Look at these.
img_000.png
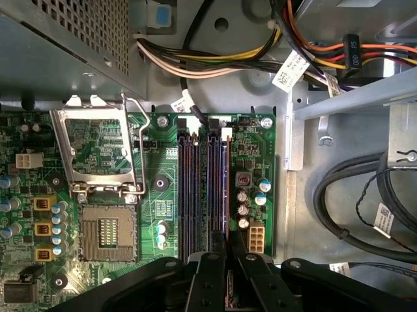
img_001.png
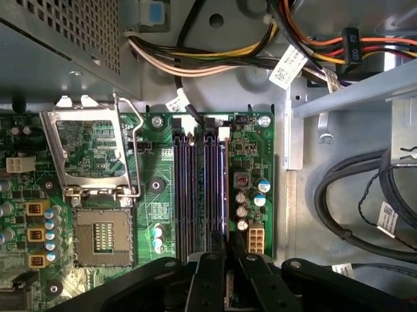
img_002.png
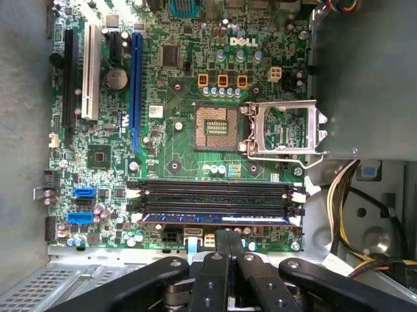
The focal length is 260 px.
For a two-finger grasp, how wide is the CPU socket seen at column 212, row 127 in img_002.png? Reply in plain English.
The physical width of the CPU socket seen at column 212, row 127 in img_002.png comes out to 1.6 inches.

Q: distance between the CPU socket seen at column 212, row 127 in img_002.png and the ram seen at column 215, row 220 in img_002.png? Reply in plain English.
The real-world distance between the CPU socket seen at column 212, row 127 in img_002.png and the ram seen at column 215, row 220 in img_002.png is approximately 3.4 inches.

